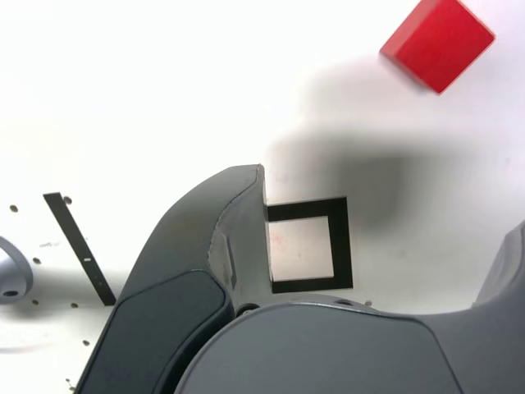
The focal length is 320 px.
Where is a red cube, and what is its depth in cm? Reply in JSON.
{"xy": [441, 37], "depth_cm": 18.4}
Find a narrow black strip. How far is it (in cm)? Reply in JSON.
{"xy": [53, 199], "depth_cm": 31.3}
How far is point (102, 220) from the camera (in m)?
0.319
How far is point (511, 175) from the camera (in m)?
0.254
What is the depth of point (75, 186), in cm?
30.4
